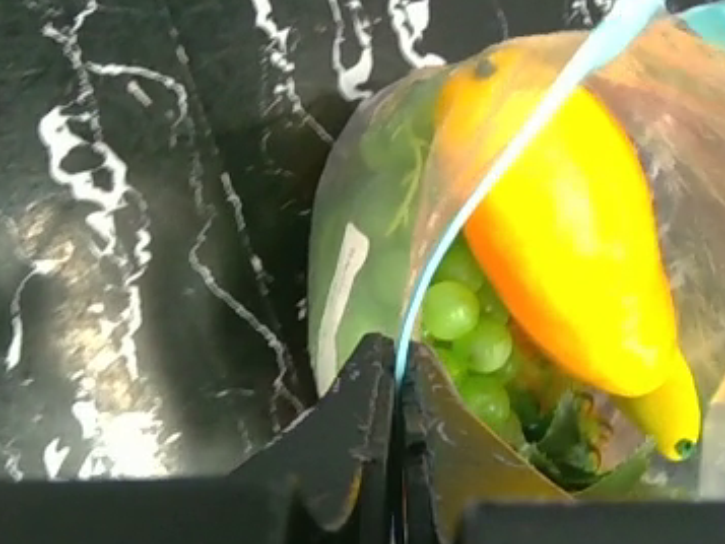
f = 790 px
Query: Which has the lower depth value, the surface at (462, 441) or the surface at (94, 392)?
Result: The surface at (462, 441).
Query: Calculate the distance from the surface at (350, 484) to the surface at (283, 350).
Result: 27.7 cm.
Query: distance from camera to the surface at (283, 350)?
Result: 35.5 cm.
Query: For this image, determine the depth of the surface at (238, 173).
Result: 34.2 cm.
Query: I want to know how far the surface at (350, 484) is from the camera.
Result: 8.0 cm.
